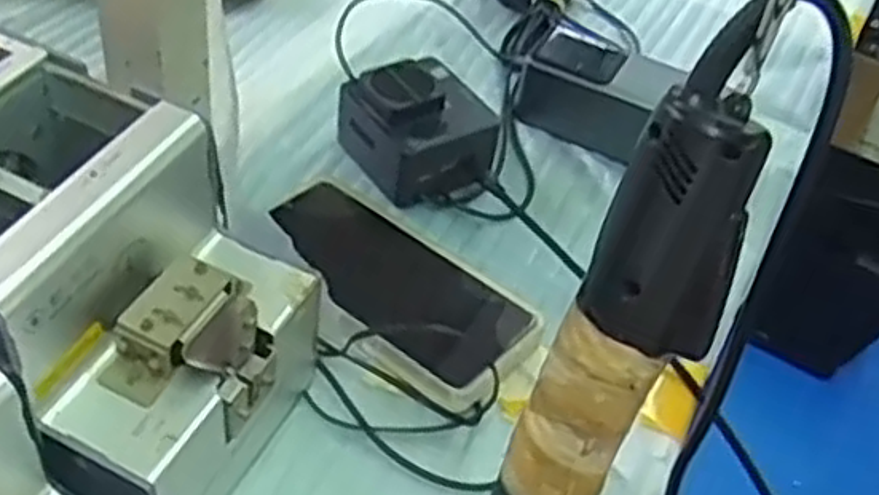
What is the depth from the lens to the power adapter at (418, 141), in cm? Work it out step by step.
Edges: (337, 130), (500, 130)
Actual size parallel to the image plane ≈ 9.9 cm
Apparent size = 500 - 337 = 163 px
Focal length ≈ 990 px
Distance from the camera = focal length × actual size / apparent size = 990 × 9.9 / 163 = 60.1 cm
